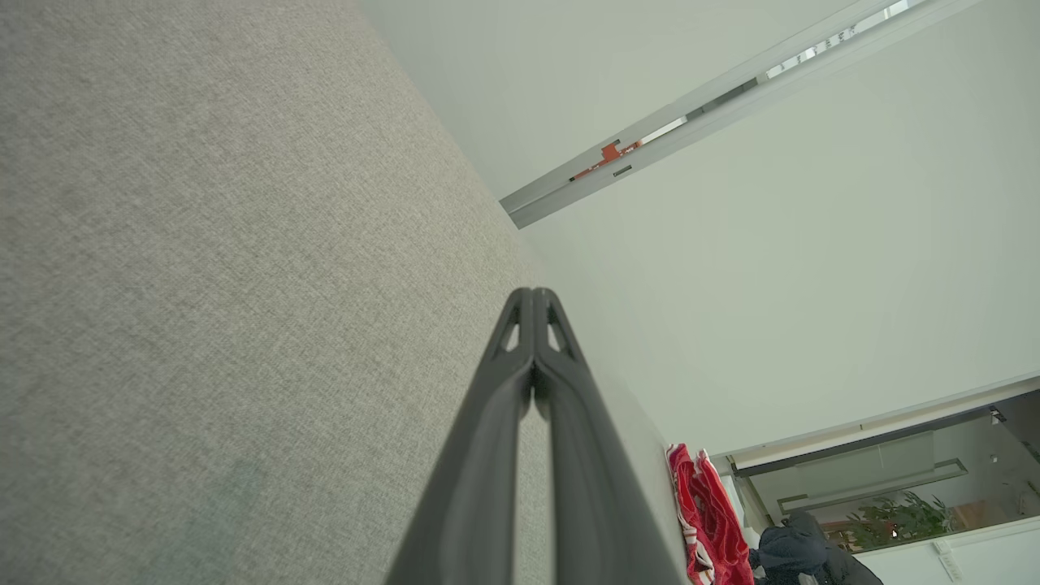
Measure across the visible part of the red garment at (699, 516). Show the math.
Actual size ≈ 7.4 cm
Endpoints: (679, 520), (733, 511)
Apparent size = √((733 - 679)² + (520 - 511)²) = 55 px
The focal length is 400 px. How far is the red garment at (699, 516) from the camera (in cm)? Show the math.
Distance from the camera = focal length × actual size / apparent size = 400 × 7.4 / 55 = 53.8 cm
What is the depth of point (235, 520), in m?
0.138
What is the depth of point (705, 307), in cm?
88.9
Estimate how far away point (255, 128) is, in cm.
20.4
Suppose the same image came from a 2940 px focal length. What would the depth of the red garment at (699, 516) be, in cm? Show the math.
Distance from the camera = focal length × actual size / apparent size = 2940 × 7.4 / 55 = 395.6 cm
